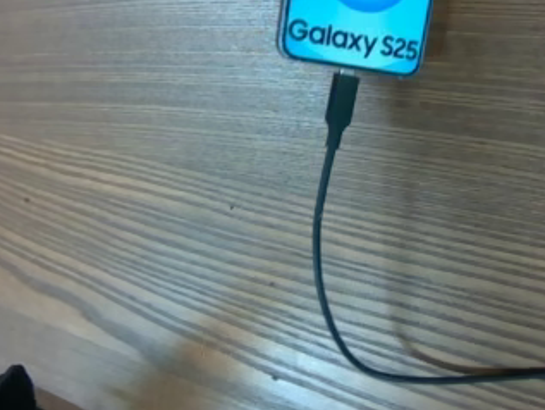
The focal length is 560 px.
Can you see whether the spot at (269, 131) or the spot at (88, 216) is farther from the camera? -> the spot at (88, 216)
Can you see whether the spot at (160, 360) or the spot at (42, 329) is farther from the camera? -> the spot at (42, 329)
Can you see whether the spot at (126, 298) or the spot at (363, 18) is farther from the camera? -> the spot at (126, 298)
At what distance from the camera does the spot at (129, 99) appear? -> 14.9 inches
